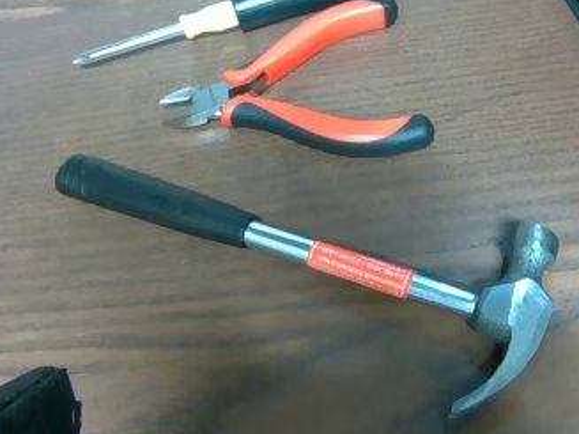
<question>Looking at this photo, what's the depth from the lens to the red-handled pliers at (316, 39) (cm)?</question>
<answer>24.2 cm.</answer>
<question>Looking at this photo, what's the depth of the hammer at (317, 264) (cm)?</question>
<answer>19.0 cm.</answer>
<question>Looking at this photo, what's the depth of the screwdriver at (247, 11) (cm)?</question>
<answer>25.0 cm.</answer>
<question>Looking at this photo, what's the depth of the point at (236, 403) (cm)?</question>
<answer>18.4 cm.</answer>
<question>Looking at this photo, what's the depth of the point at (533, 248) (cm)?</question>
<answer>17.5 cm.</answer>
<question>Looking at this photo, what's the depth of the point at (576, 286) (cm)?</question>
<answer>18.1 cm.</answer>
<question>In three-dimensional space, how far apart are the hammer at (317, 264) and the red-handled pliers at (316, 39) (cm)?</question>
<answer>10.4 cm.</answer>
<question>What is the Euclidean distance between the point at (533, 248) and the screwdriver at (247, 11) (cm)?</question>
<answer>15.7 cm.</answer>
